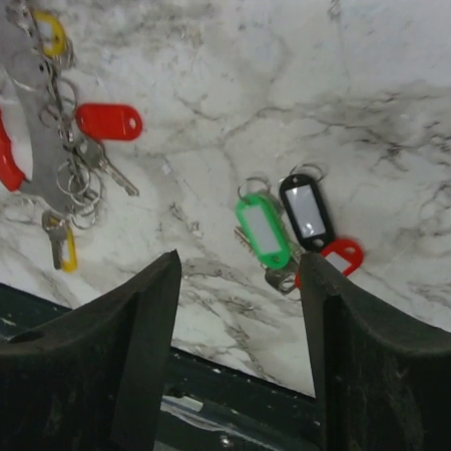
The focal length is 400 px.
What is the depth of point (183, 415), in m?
0.345
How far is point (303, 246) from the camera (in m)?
0.228
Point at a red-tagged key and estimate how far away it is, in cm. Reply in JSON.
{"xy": [100, 120], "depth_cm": 24.5}
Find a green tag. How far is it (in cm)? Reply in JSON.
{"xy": [257, 212], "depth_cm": 23.0}
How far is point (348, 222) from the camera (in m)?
0.216
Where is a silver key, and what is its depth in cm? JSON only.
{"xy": [53, 224], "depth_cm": 30.3}
